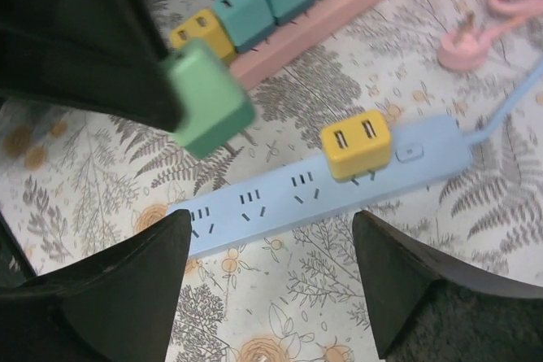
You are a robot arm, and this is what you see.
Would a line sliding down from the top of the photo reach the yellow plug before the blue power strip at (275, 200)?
Yes
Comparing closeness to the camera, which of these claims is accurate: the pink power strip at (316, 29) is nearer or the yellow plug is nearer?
The yellow plug is nearer
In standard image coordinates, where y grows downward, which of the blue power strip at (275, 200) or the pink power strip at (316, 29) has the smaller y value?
The pink power strip
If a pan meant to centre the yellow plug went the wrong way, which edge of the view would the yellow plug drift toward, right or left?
Right
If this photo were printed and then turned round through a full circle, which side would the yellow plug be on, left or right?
Right
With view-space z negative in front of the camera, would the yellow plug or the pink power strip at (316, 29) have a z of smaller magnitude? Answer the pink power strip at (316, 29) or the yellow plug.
The yellow plug
